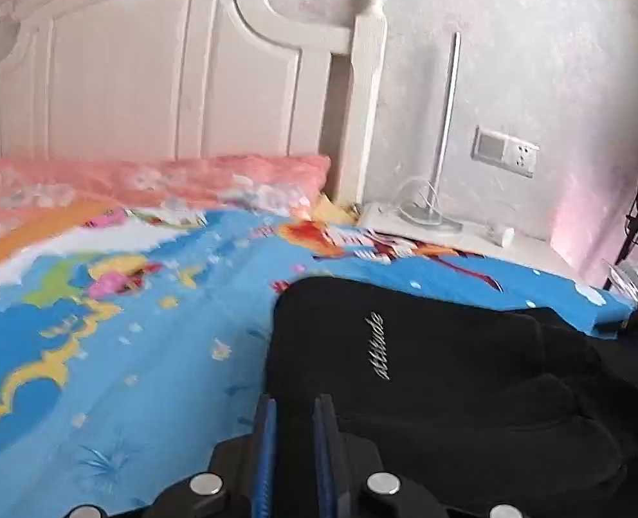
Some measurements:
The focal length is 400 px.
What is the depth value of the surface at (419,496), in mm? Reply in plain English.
The surface at (419,496) is at a depth of 67 mm.
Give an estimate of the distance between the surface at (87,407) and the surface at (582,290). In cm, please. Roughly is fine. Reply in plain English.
The distance from the surface at (87,407) to the surface at (582,290) is 72 cm.
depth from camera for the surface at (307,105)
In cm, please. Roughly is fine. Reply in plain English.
The distance from the camera to the surface at (307,105) is 94 cm.
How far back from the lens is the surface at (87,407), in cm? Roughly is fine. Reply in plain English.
Looking through the camera, the surface at (87,407) is about 23 cm away.
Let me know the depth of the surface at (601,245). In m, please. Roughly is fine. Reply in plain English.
From the lens, the surface at (601,245) is about 0.95 m away.
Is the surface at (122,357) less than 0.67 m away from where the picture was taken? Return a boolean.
true
